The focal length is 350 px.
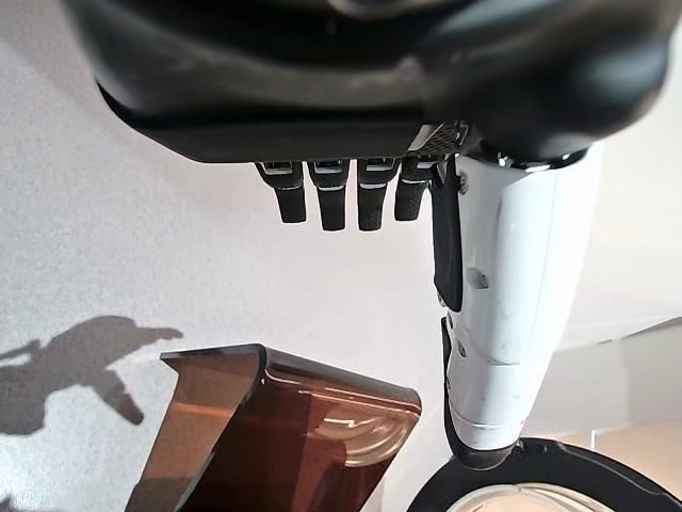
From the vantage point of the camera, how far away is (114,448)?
0.478m

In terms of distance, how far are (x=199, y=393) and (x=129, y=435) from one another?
0.355ft

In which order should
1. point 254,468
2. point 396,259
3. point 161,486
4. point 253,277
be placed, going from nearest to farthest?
1. point 254,468
2. point 161,486
3. point 253,277
4. point 396,259

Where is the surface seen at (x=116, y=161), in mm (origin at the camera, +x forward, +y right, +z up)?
(626, -425, 160)

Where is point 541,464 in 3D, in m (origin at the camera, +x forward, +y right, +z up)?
(0.455, 0.254, -0.284)

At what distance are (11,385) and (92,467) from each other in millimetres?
147

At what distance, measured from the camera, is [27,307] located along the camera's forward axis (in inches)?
18.23

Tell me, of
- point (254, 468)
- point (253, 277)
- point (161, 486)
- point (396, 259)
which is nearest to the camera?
point (254, 468)

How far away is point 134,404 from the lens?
0.514m

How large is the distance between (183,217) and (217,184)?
0.124 meters

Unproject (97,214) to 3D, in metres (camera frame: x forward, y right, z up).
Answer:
(0.570, -0.418, 0.058)

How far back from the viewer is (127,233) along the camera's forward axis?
1.950 ft

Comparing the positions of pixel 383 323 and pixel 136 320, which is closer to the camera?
pixel 136 320

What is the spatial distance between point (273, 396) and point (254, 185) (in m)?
0.612

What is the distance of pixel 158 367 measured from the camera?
553mm

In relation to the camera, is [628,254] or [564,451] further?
[628,254]

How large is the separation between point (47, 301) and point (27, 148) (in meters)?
0.247

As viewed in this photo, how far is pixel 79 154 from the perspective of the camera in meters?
0.585

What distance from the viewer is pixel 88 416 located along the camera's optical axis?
0.471 meters

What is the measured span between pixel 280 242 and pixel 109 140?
1.278ft

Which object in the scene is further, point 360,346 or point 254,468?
point 360,346

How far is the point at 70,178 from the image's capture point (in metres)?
0.561

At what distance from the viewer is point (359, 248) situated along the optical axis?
104.6 cm
